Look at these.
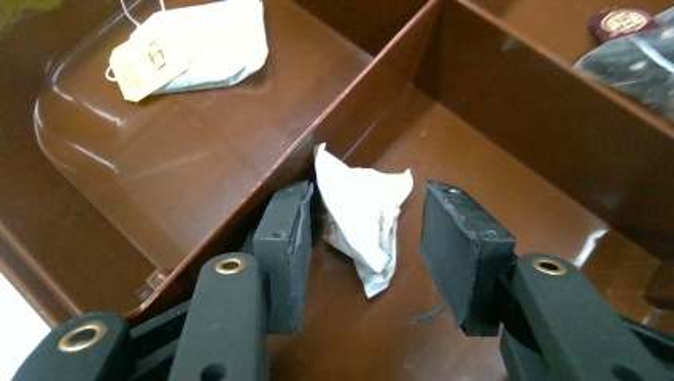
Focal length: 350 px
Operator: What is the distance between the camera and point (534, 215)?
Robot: about 13.2 centimeters
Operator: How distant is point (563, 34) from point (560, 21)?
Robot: about 0.7 centimeters
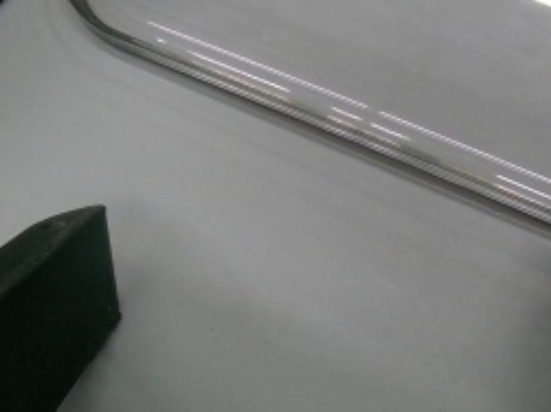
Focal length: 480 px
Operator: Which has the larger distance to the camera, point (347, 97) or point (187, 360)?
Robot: point (347, 97)
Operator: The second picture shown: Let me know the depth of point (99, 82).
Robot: about 17.1 centimeters
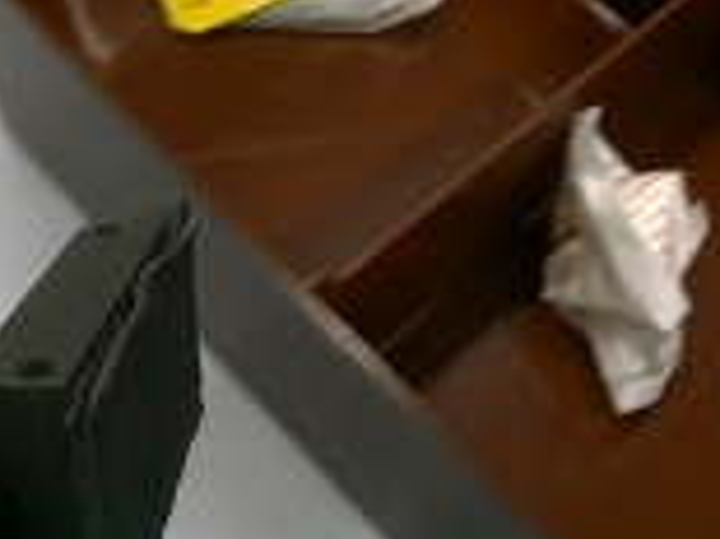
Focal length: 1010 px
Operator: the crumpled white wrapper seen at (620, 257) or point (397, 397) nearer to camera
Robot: point (397, 397)
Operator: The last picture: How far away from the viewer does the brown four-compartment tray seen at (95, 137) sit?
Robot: about 16.2 centimeters
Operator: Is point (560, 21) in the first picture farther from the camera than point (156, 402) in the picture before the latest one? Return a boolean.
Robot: true
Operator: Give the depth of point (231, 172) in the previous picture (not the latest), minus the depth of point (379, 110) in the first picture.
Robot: 2.2 centimeters
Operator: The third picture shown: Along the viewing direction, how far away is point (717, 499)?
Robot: about 18.5 centimeters
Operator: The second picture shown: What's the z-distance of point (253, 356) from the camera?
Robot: about 13.2 centimeters
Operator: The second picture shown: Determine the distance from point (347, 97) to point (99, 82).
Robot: about 8.8 centimeters
